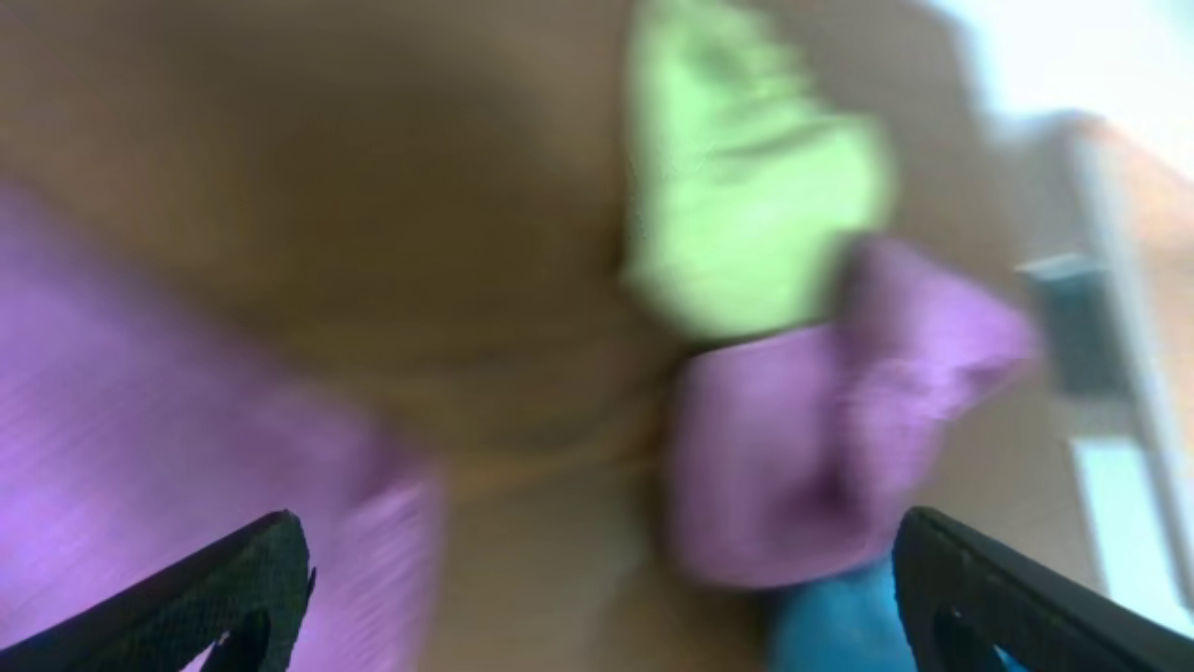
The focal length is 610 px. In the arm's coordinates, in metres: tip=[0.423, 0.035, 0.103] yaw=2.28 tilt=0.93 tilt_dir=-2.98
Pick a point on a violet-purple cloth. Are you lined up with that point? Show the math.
Violet-purple cloth: at (818, 407)
Where the gripper would land if it went straight down: (378, 543)
Offset right in the picture ≈ 0.189 m
Offset up in the picture ≈ 0.061 m
Picture right, in the arm's axes = (cos(yaw), sin(yaw)) = (cos(2.28), sin(2.28)) = (-0.651, 0.759)
Picture up, in the arm's axes = (-sin(yaw), cos(yaw)) = (-0.759, -0.651)
Move = offset right * picture right + offset up * picture up = 0.189 * (-0.651, 0.759) + 0.061 * (-0.759, -0.651) = (-0.169, 0.104) m
Target = tip + move = (0.423, 0.035) + (-0.169, 0.104) = (0.254, 0.139) m
Distance to move = sqrt((-0.169)^2 + 0.104^2) = 0.198 m
Lined up (within 0.02 m)? 0.198 >= 0.02, so no
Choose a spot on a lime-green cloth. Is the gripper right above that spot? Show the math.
Lime-green cloth: at (760, 167)
Where the gripper would land if it went straight down: (378, 543)
Offset right in the picture ≈ 0.150 m
Offset up in the picture ≈ 0.170 m
Picture right, in the arm's axes = (cos(yaw), sin(yaw)) = (cos(2.28), sin(2.28)) = (-0.651, 0.759)
Picture up, in the arm's axes = (-sin(yaw), cos(yaw)) = (-0.759, -0.651)
Move = offset right * picture right + offset up * picture up = 0.150 * (-0.651, 0.759) + 0.170 * (-0.759, -0.651) = (-0.227, 0.003) m
Target = tip + move = (0.423, 0.035) + (-0.227, 0.003) = (0.196, 0.038) m
Distance to move = sqrt((-0.227)^2 + 0.003^2) = 0.227 m
Lined up (within 0.02 m)? 0.227 >= 0.02, so no
